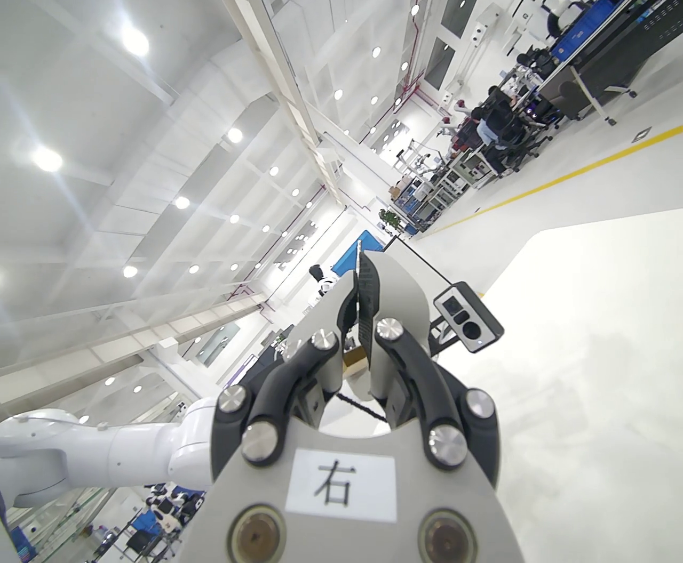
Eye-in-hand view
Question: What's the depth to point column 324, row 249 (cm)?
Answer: Around 699.1 cm.

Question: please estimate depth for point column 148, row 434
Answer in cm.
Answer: Around 41.2 cm.

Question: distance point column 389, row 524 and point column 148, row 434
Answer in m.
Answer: Around 0.558 m.

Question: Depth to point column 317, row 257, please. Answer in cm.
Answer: Around 698.1 cm.

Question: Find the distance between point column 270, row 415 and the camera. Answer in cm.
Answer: Around 6.8 cm.

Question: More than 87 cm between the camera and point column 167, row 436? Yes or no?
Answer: No.

